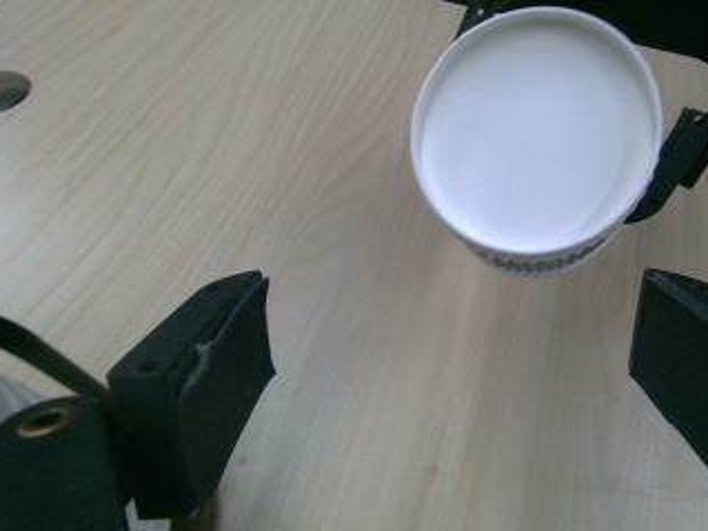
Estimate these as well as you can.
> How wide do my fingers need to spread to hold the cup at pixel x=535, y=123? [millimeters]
58 mm
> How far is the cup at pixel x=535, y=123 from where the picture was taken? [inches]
4.6 in
